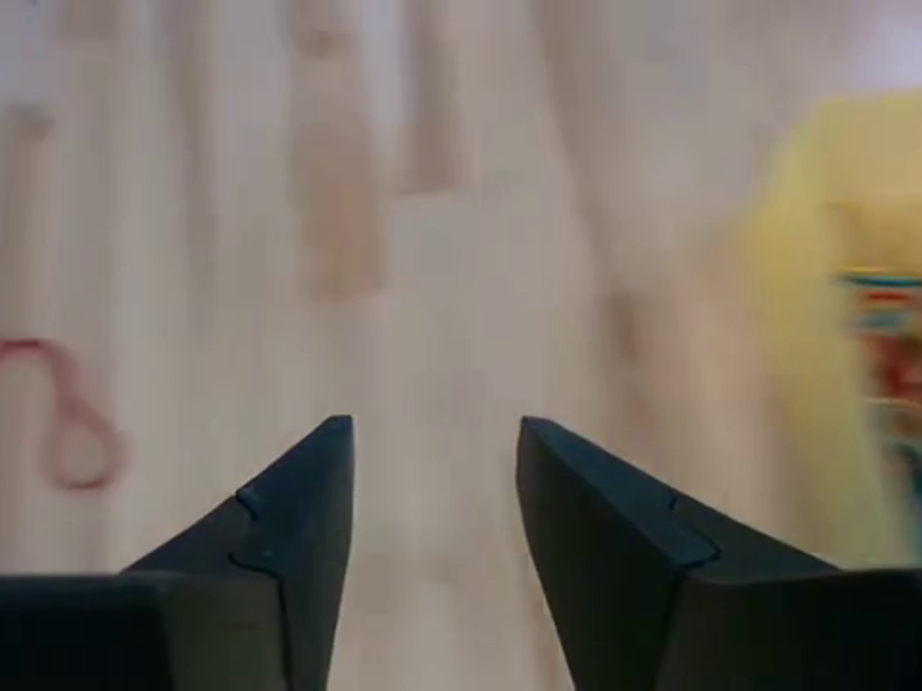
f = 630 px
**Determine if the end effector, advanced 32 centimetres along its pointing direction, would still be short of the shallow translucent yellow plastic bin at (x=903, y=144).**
no

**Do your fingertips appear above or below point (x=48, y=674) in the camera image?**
above

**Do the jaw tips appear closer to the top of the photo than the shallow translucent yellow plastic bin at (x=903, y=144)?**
no

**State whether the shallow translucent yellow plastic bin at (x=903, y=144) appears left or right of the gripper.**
right

